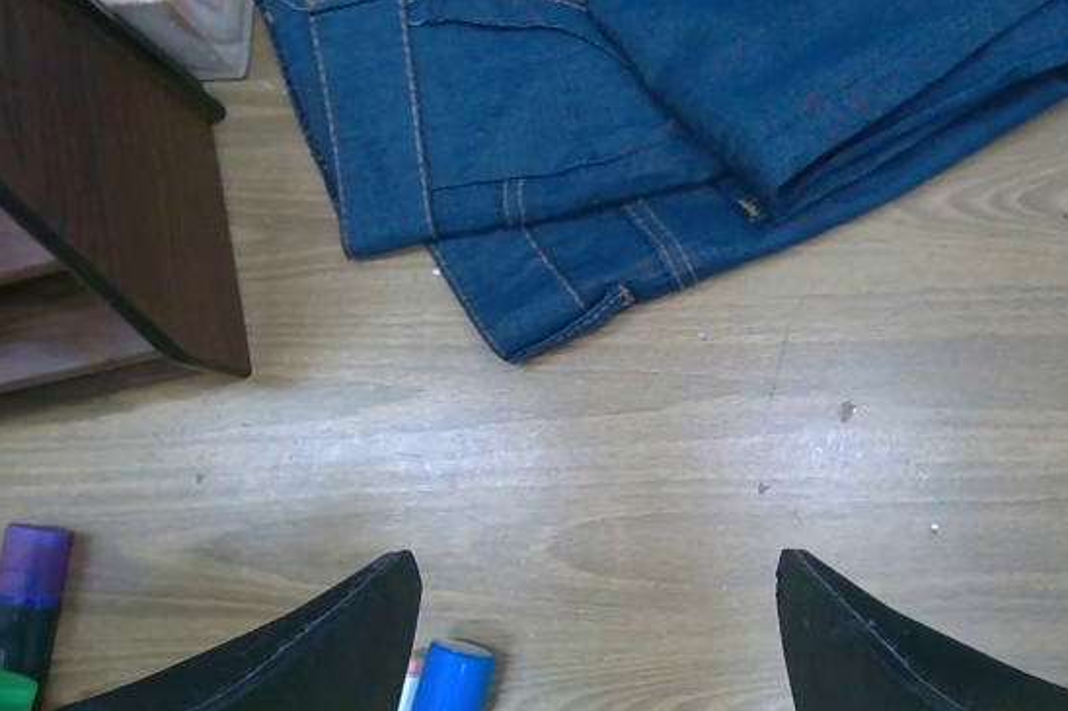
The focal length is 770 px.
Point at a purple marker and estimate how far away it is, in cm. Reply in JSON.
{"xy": [38, 552], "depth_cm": 32.8}
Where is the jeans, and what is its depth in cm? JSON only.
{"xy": [587, 158], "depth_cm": 31.7}
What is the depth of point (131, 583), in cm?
33.9
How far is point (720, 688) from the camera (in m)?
0.314
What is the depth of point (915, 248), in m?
0.319
